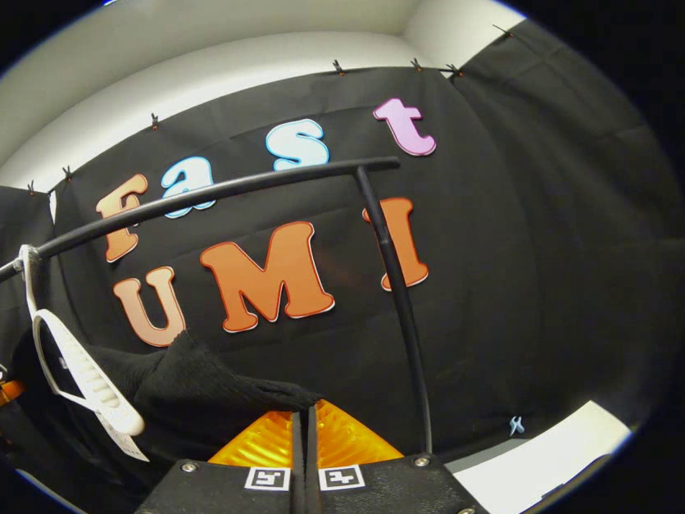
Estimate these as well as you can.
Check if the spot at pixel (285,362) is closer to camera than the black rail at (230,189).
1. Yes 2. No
2. No
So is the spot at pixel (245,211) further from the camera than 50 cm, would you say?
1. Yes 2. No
1. Yes
